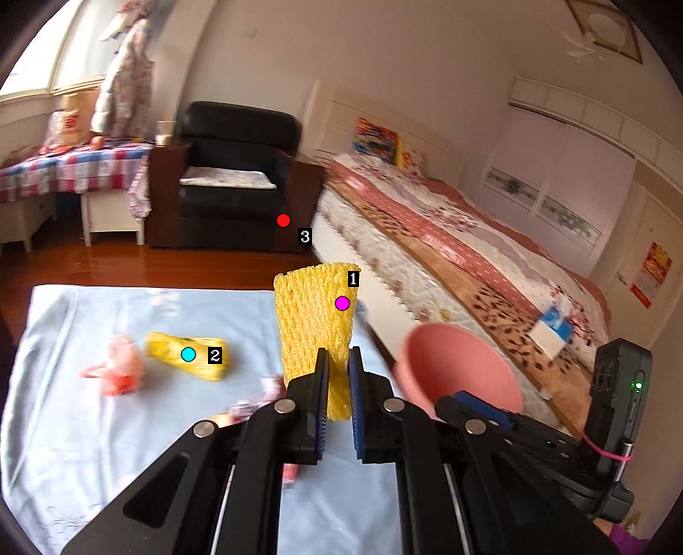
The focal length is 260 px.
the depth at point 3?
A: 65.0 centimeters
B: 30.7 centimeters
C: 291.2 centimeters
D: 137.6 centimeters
D

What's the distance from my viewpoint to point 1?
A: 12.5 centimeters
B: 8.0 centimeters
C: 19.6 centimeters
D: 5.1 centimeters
A

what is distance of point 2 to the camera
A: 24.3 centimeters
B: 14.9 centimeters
A

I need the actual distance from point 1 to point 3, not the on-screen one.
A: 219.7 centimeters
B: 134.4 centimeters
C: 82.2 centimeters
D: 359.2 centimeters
B

